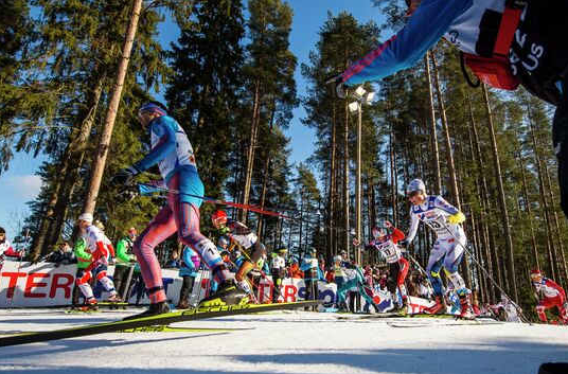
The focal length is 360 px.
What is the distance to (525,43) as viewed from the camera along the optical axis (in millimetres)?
1473

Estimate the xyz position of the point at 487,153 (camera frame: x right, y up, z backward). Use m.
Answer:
(15.11, 2.53, -25.58)

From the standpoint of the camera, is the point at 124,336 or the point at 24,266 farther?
the point at 24,266

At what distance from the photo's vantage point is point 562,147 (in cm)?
125

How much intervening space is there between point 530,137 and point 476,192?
941 cm

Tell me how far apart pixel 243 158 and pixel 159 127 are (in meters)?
25.0

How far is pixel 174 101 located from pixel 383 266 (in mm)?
15242

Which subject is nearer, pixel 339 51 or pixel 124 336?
pixel 124 336

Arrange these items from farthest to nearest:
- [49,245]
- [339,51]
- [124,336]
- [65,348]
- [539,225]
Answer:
[539,225] > [339,51] > [49,245] > [124,336] > [65,348]

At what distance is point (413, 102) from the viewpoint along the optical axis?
25417 millimetres

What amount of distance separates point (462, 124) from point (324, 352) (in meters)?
26.0

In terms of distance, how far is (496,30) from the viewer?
1.56 metres

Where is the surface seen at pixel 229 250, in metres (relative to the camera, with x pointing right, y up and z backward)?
(-1.59, -1.86, -10.85)

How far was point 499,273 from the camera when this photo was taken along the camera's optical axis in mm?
26230

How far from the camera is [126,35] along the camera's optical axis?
10638mm

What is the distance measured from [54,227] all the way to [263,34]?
17.3 metres

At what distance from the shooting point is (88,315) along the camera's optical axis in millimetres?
6711

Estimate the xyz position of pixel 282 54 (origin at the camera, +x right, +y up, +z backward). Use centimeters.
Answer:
(-7, 899, -2368)

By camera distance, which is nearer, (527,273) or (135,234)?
(135,234)

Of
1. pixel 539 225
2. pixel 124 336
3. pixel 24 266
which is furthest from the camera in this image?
pixel 539 225

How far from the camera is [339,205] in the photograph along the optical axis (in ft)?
87.4

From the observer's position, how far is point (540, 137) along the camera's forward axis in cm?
2633

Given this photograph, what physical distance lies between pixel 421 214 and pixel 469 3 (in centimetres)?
606
